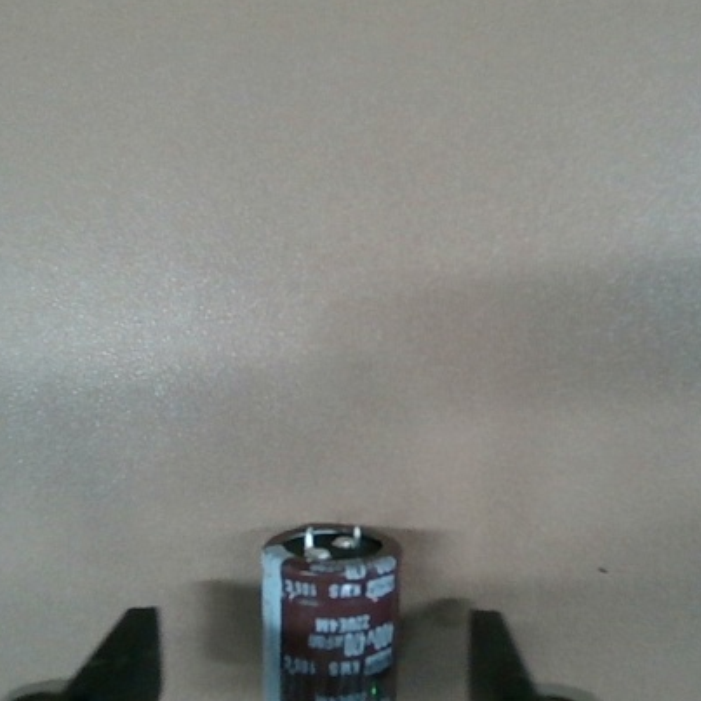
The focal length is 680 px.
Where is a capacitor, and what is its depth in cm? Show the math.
Location: (331, 656)
Edge pixels: (263, 653), (395, 653)
Size in pixels = 395 − 263 = 132 px
True size ≈ 2.7 cm
Distance = focal length × true size ÷ size in pixels = 680 × 2.7 ÷ 132 = 13.9 cm
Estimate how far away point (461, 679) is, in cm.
16.2
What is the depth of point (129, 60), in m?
0.155
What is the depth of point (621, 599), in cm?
15.5
